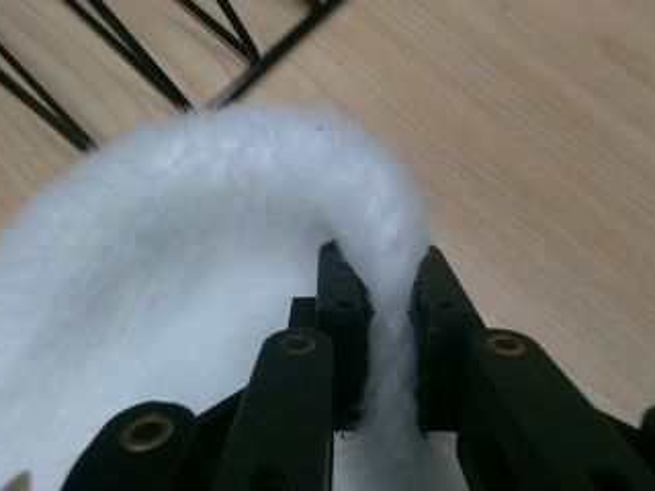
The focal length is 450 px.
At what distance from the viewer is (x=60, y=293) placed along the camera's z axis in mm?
123

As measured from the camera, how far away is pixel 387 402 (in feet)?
0.285

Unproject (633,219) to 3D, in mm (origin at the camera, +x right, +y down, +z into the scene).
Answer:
(98, -8, 139)

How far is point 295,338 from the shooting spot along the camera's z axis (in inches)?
2.87

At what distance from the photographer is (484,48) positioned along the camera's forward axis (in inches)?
6.24

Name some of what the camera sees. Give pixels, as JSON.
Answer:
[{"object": "white beanie", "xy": [160, 285]}]

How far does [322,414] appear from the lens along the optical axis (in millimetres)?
55

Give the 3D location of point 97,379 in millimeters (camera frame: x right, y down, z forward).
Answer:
(-63, 37, 123)

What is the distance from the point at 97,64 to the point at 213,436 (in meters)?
0.165

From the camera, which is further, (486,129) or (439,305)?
(486,129)

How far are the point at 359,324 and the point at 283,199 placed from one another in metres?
0.054

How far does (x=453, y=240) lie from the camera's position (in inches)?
5.64

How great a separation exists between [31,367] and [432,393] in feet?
0.346

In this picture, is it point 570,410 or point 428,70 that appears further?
point 428,70

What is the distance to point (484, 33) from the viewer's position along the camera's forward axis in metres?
0.160

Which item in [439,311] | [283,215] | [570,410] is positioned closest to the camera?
[570,410]

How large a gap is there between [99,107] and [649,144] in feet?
0.641

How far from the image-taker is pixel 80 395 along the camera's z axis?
121 mm
